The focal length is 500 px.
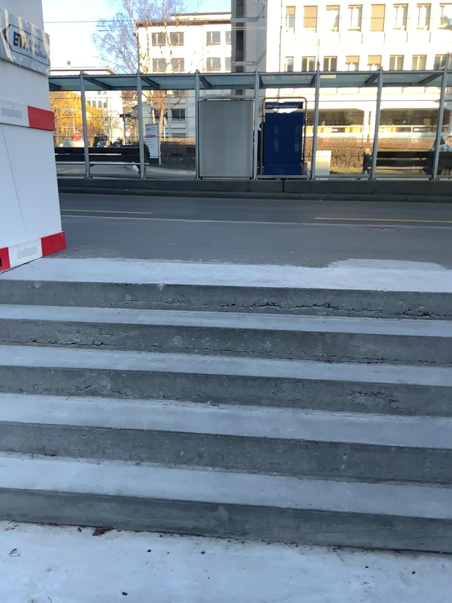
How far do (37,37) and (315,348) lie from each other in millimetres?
2953

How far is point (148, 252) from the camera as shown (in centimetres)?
378

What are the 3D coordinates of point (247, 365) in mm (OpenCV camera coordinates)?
(115, 364, 2584)

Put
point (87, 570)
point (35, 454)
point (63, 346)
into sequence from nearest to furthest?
point (87, 570)
point (35, 454)
point (63, 346)

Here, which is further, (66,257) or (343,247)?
(343,247)

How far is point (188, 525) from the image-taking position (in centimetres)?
213

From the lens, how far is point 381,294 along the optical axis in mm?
2922

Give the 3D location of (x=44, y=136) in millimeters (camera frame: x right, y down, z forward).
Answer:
(-1304, -1144, 3607)

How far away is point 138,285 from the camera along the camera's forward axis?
10.2 ft

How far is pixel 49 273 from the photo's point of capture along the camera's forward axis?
127 inches

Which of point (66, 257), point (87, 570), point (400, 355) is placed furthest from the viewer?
point (66, 257)

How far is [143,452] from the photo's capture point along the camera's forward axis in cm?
235

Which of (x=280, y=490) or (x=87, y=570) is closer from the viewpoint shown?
(x=87, y=570)

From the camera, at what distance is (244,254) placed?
3.74 m

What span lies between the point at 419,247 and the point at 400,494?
2680 millimetres

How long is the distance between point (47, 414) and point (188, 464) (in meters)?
0.75

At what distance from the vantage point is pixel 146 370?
2.63 m

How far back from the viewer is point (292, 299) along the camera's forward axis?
117 inches

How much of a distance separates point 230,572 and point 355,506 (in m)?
0.58

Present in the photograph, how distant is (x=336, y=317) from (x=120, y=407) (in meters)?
1.27

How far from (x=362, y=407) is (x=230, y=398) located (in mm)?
653

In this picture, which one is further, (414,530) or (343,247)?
(343,247)

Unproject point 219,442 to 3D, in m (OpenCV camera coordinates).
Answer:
(-0.03, 0.70, 2.35)
